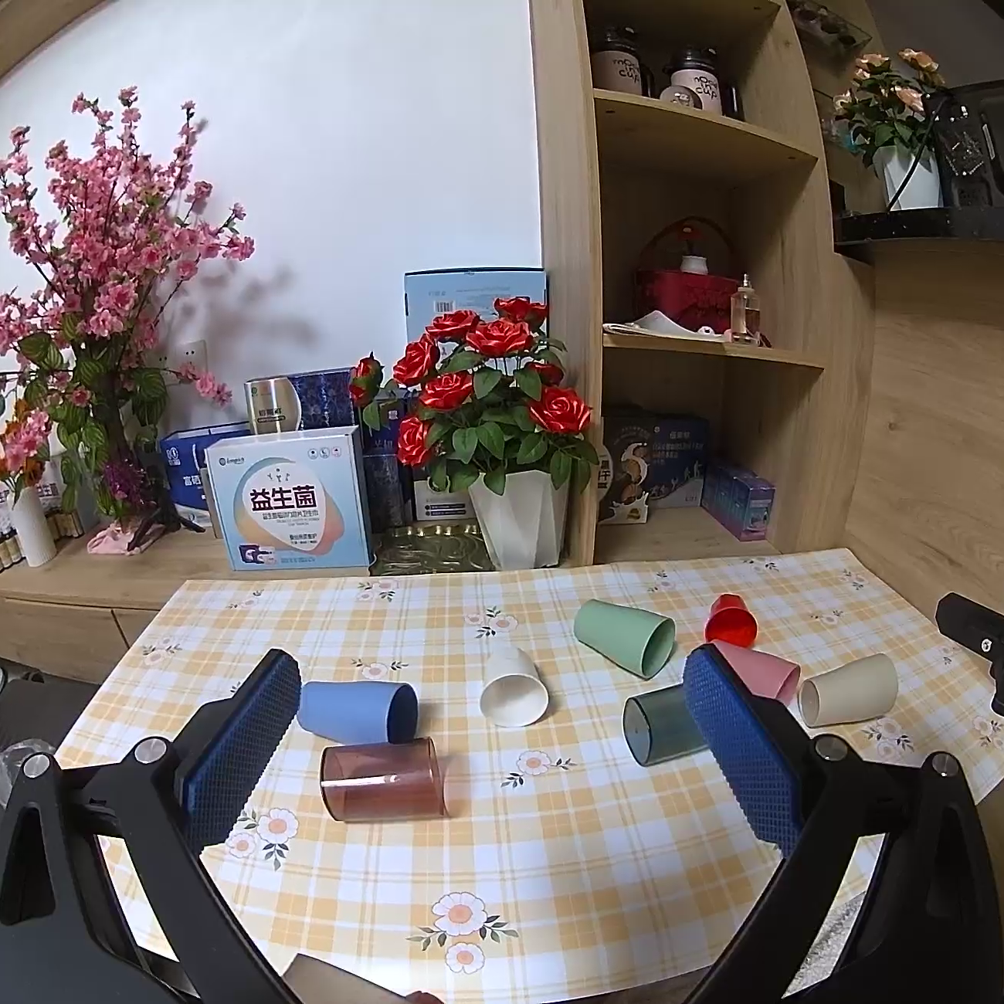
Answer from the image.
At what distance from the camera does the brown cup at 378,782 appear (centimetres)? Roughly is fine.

31

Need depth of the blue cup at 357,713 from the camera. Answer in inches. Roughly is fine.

15

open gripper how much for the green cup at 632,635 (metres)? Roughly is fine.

0.06

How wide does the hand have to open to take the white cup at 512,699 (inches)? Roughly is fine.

2

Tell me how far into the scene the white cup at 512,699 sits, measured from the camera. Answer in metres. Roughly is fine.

0.43

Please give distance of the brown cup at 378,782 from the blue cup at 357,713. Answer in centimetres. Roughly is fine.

8

